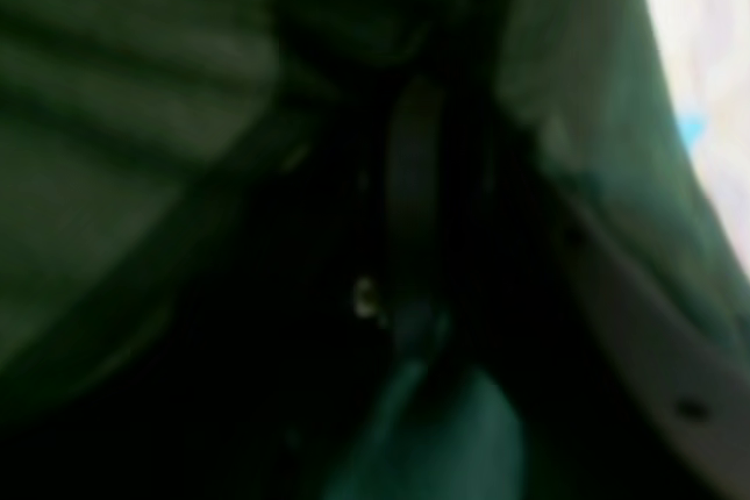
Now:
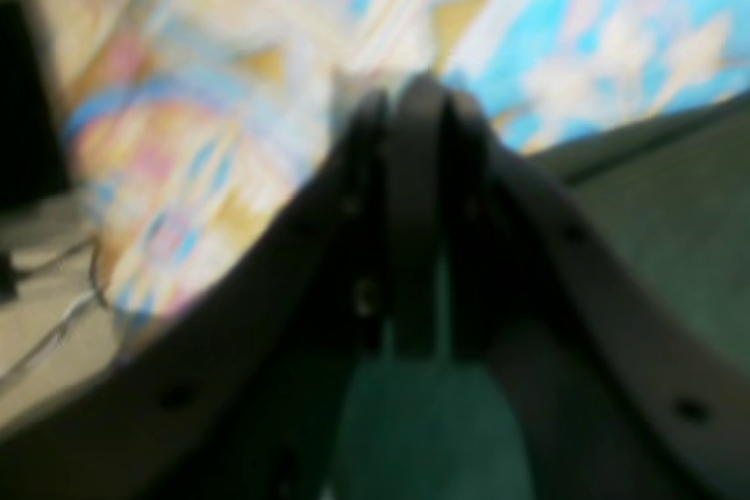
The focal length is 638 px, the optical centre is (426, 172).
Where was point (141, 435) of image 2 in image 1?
on the gripper
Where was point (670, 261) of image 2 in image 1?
[270, 71]
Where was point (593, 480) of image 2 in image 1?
on the gripper
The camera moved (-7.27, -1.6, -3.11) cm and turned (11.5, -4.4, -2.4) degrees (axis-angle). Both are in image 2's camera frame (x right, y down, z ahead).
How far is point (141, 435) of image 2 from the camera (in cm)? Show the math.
Same point in image 1: it moves with the camera, so can't triangulate
Depth by eye ≈ 5.2 cm
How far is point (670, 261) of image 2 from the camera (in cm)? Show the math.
Same point in image 1: (270, 71)
Lens distortion: small
With the camera's turn undone = (270, 71) rotated by (-11.5, 4.4, 2.4) degrees = (324, 195)
Disparity in x = 324 − 670 = -346 px
Pixels from centre = 324 − 426 = -102 px
Depth = (focal length × move right − pixels from centre × move ahead) ÷ disparity = (638 × (-7.27) − (-102) × (-3.11)) ÷ (-346) = (-4638.26 − 317.22) ÷ (-346) = -4955.48 ÷ (-346) = 14.3 cm
